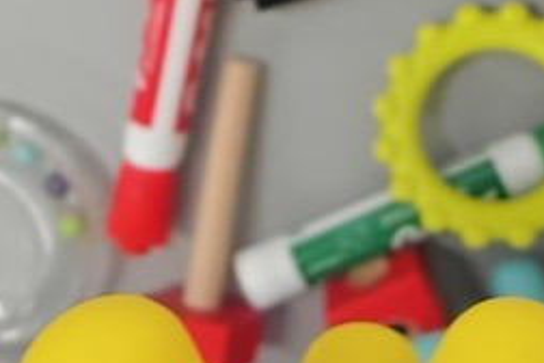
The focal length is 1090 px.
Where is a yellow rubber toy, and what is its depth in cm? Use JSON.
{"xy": [478, 31], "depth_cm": 29.9}
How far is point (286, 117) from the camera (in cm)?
31.8
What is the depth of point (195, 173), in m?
0.323
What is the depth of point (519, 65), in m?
0.313
